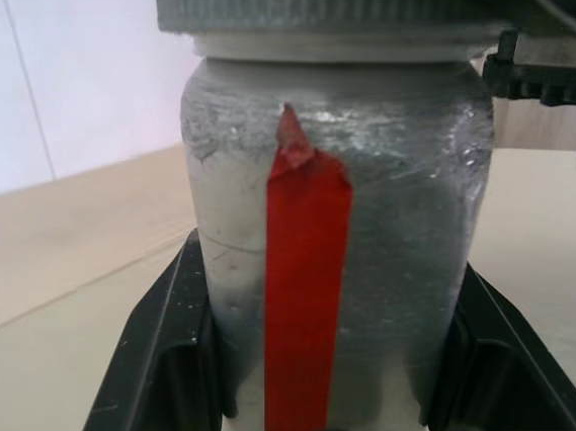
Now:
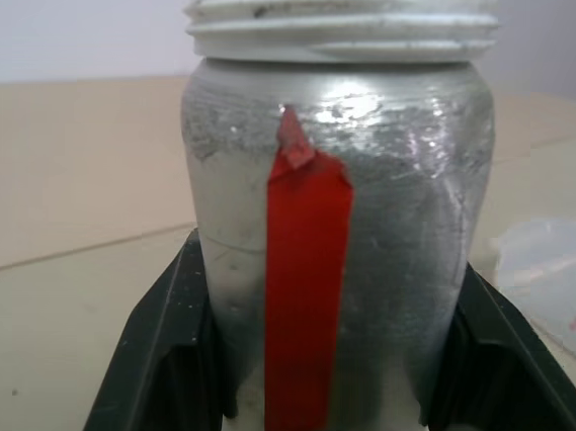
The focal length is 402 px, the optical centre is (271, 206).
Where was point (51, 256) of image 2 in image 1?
out of view
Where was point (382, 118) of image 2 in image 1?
moved
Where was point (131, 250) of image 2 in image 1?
out of view
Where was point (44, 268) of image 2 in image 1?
out of view
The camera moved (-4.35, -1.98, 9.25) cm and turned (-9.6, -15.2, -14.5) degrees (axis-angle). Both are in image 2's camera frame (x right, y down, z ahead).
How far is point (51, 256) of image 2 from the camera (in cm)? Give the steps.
Same point in image 1: out of view, so can't triangulate
Depth ≈ 18.8 cm
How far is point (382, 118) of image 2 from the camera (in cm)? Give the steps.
Same point in image 1: it moved, so can't triangulate
Depth ≈ 5.3 cm
